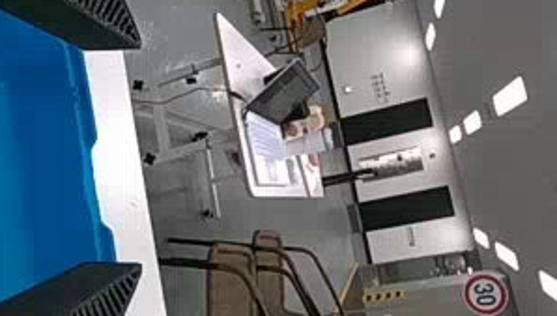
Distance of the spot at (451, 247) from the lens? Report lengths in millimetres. 8911
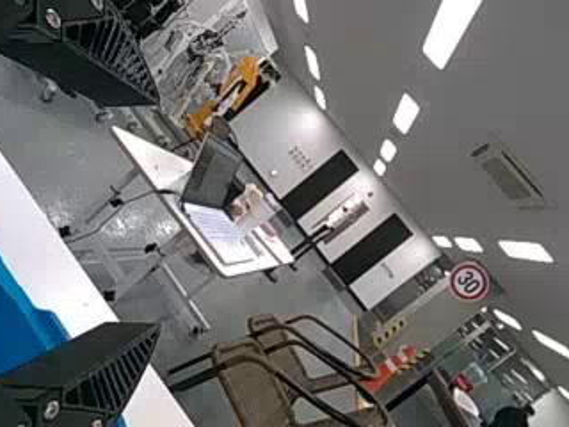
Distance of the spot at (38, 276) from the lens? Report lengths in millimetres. 426
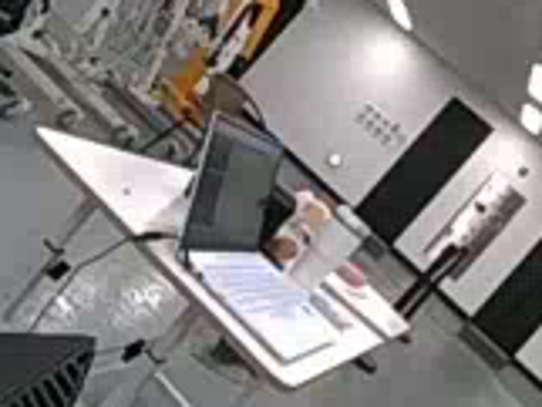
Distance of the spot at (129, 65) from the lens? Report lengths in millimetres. 5798
